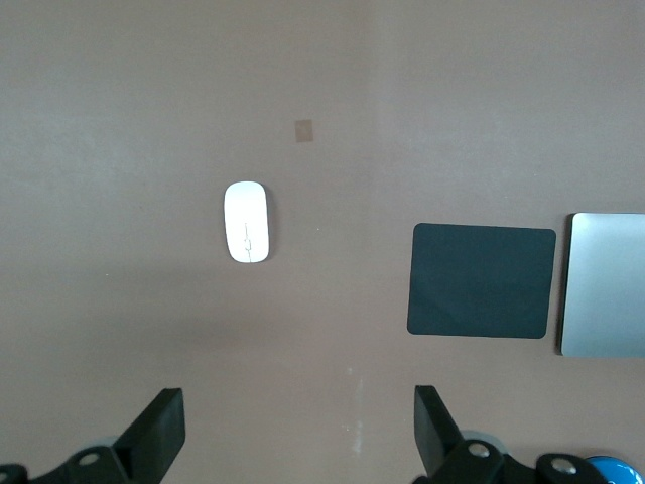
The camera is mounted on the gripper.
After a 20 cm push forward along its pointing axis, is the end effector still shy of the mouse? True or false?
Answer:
True.
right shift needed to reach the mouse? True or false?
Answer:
False.
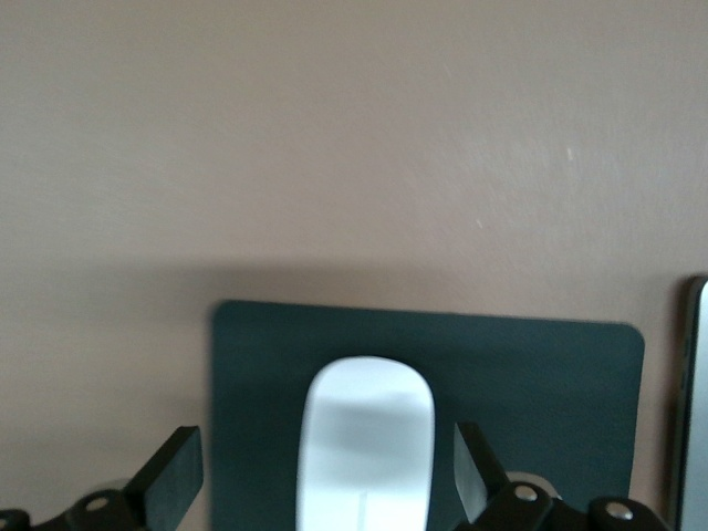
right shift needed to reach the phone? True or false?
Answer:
True.
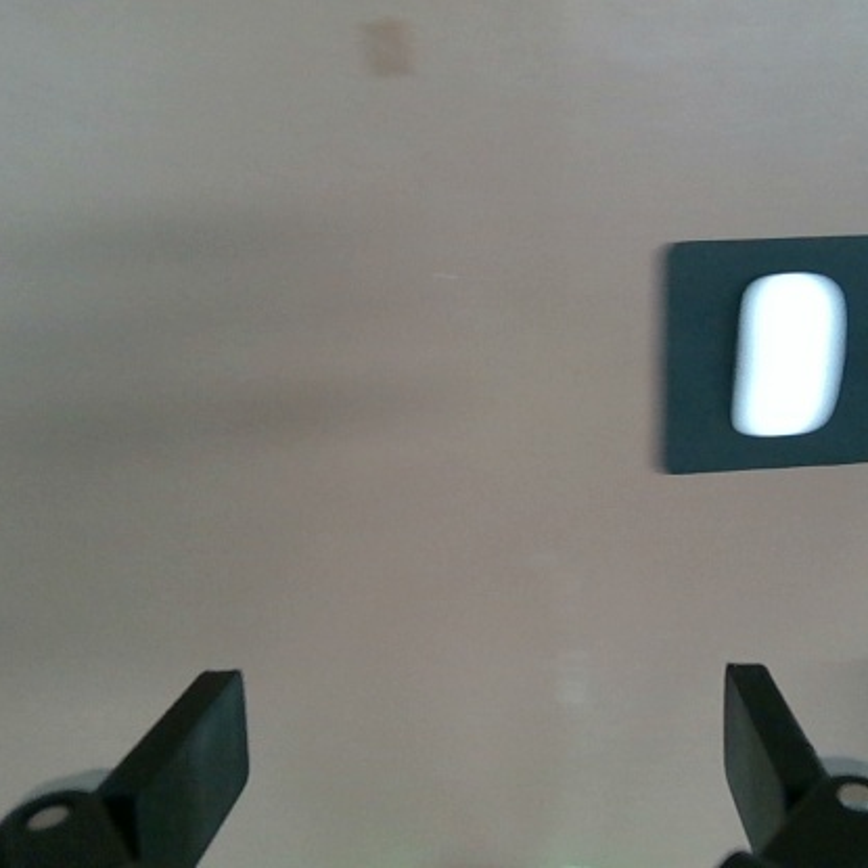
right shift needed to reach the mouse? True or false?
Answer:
True.
